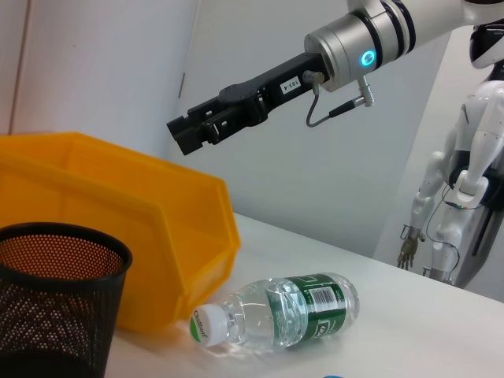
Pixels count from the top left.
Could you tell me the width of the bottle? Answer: 60 mm
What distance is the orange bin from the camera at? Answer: 372 mm
